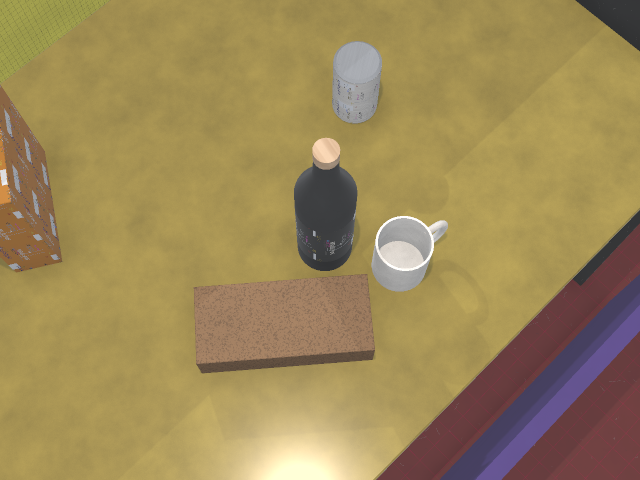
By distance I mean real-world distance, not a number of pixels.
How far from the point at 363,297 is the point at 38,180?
1.522 ft

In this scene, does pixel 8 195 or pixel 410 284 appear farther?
pixel 410 284

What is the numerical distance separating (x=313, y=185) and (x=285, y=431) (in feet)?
1.11

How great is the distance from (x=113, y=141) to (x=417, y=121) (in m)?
0.44

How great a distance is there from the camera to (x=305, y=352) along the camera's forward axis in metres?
1.12

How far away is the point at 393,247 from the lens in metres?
1.23

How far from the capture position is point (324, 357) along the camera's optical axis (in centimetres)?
113.7

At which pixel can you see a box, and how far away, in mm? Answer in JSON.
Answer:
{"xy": [283, 323], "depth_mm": 1131}

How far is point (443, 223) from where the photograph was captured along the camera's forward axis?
45.71 inches

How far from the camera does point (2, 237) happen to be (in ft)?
3.61

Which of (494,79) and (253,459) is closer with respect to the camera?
(253,459)

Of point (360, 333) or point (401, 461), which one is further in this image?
point (401, 461)

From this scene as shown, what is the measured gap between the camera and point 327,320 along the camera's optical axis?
1132 mm

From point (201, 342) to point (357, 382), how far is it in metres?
0.21

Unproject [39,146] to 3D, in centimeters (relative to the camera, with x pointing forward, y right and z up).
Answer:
(124.9, -39.6, 13.2)

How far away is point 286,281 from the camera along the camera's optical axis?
115.0cm

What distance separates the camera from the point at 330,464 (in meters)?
1.13

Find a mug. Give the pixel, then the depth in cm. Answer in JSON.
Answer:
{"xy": [404, 251], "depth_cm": 122.3}

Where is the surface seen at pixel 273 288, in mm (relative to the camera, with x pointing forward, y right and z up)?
(1147, -60, -63)
